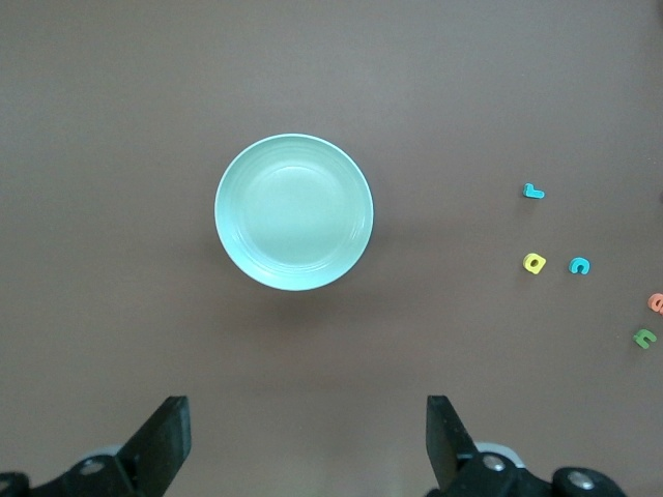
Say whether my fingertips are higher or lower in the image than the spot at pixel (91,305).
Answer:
lower
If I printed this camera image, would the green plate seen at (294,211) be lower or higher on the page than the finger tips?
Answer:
higher
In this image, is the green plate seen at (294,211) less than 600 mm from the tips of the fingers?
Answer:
yes
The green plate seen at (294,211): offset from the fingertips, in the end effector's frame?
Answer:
left by 42 mm; up by 84 mm; forward by 368 mm
